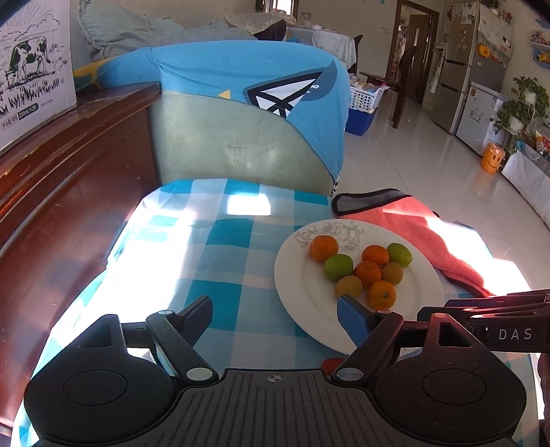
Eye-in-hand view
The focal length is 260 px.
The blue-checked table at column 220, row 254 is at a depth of 30.4 cm.
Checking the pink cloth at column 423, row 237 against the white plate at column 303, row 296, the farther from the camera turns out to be the pink cloth.
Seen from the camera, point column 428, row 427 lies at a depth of 3.6 cm.
